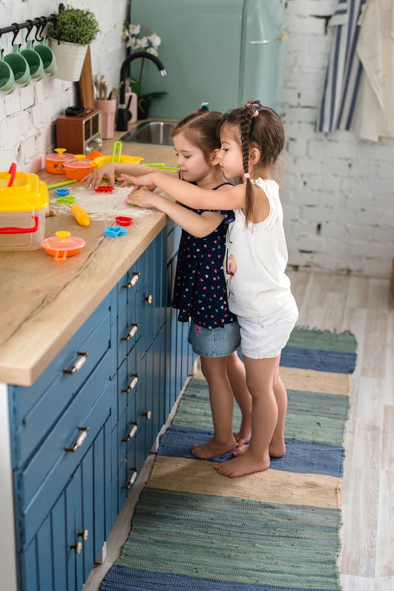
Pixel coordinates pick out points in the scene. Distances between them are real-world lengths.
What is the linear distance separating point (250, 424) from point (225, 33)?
1894 millimetres

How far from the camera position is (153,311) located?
2213 millimetres

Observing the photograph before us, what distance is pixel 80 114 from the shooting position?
8.94ft

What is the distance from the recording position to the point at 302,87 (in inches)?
162

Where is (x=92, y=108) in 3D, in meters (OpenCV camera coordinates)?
(-0.44, -0.78, 2.94)

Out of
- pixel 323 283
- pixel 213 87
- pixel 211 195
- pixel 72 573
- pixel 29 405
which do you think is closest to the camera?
pixel 29 405

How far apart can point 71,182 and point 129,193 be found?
9.0 inches

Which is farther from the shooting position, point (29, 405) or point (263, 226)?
point (263, 226)

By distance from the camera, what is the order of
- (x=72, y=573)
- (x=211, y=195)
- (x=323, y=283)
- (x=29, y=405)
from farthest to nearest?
1. (x=323, y=283)
2. (x=211, y=195)
3. (x=72, y=573)
4. (x=29, y=405)

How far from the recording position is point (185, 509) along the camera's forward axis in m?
2.30

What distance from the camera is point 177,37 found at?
11.4 ft

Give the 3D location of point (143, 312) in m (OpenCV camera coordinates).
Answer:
(-0.16, 0.05, 2.09)

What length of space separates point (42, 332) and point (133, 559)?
1.00 m

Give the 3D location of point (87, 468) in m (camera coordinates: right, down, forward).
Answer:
(-0.26, 0.42, 1.69)

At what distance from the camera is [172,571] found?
6.67 ft

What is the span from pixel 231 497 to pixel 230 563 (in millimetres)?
314

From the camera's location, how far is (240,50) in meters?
3.40

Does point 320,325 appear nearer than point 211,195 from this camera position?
No

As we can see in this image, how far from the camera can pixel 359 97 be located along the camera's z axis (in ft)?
13.1

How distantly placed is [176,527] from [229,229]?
944 millimetres

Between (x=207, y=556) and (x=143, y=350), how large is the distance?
0.64 metres

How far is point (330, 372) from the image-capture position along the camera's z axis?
10.7 ft

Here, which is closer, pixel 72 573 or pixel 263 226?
pixel 72 573
